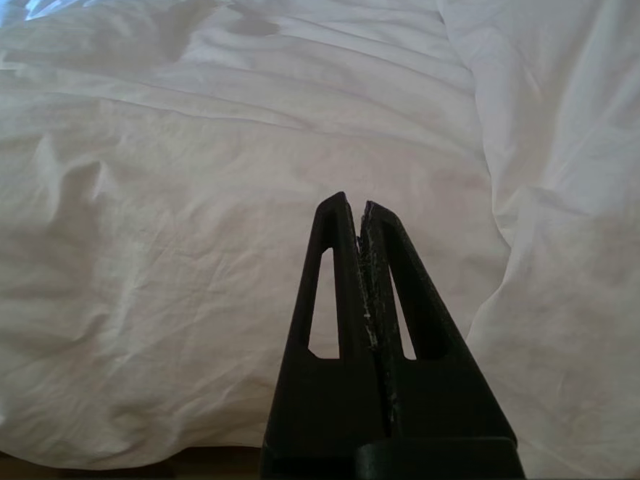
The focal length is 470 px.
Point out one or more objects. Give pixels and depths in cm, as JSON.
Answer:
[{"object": "duvet", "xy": [149, 228], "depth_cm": 32.9}]

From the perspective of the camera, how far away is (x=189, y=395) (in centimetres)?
33.4

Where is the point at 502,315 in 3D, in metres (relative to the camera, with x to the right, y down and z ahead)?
(0.104, 0.043, 0.267)

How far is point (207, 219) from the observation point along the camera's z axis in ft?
1.070

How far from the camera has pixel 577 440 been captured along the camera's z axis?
26.0 cm

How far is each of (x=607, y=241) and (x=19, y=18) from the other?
0.821m

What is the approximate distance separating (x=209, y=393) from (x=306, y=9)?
49.8 centimetres

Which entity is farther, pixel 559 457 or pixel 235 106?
pixel 235 106

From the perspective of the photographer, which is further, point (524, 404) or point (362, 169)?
point (362, 169)

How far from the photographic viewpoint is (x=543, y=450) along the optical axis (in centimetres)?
26.8

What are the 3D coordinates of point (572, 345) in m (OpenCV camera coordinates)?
(0.140, 0.059, 0.258)

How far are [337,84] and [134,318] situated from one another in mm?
265

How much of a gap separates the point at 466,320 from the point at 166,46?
1.377 ft

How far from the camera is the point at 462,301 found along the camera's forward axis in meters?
0.310

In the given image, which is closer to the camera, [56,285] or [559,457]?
[559,457]

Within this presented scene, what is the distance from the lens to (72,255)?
34.2 cm

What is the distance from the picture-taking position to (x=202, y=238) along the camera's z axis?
32.2cm

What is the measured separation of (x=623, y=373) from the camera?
251 mm
